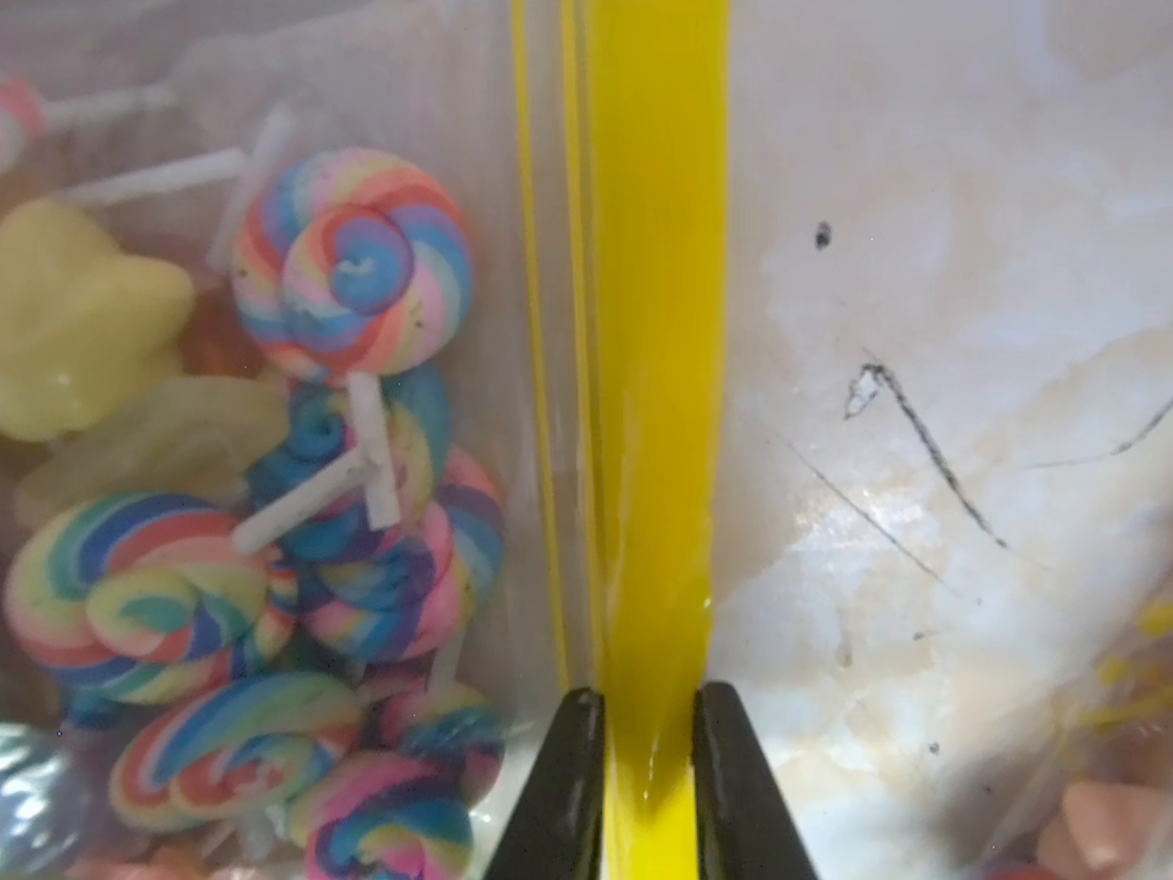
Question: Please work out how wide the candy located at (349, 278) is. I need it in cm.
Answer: About 2.7 cm across.

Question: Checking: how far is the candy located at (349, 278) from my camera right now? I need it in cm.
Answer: Estimated at 7.4 cm.

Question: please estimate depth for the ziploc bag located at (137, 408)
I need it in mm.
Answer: That's 72 mm.

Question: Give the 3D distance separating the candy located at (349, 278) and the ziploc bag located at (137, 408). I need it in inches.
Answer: About 1.1 in, straight-line.

